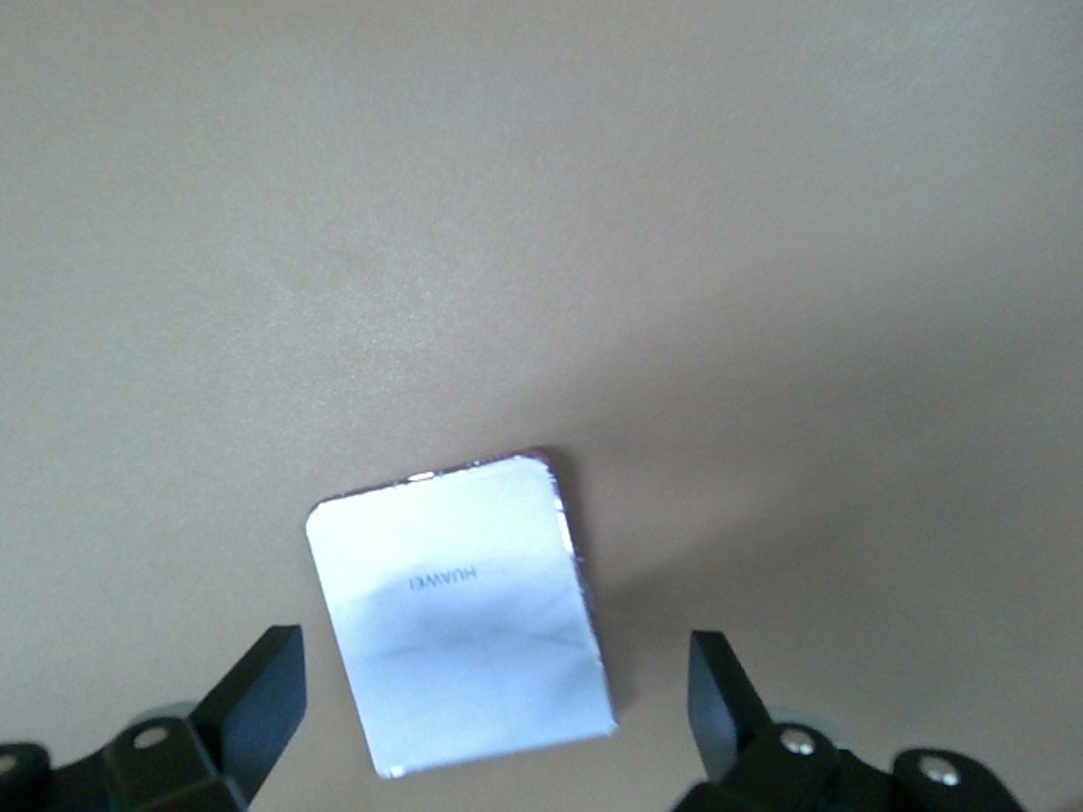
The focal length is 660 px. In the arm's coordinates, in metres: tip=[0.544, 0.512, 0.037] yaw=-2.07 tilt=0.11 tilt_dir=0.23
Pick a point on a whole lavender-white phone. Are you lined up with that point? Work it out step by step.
Whole lavender-white phone: pixel (461, 611)
Going straight down, the gripper lands at: (515, 610)
Gap right in the picture ≈ -0.017 m
Gap up in the picture ≈ -0.001 m
Picture right, in the arm's axes = (cos(yaw), sin(yaw)) = (cos(-2.07), sin(-2.07)) = (-0.479, -0.878)
Picture up, in the arm's axes = (-sin(yaw), cos(yaw)) = (0.878, -0.479)
Move = gap right * picture right + gap up * picture up = -0.017 * (-0.479, -0.878) + (-0.001) * (0.878, -0.479) = (0.007, 0.015) m
Target = tip + move = (0.544, 0.512) + (0.007, 0.015) = (0.551, 0.527) m
Length of the move = sqrt(0.007^2 + 0.015^2) = 0.017 m
Lined up (within 0.02 m)? 0.017 < 0.02, so yes
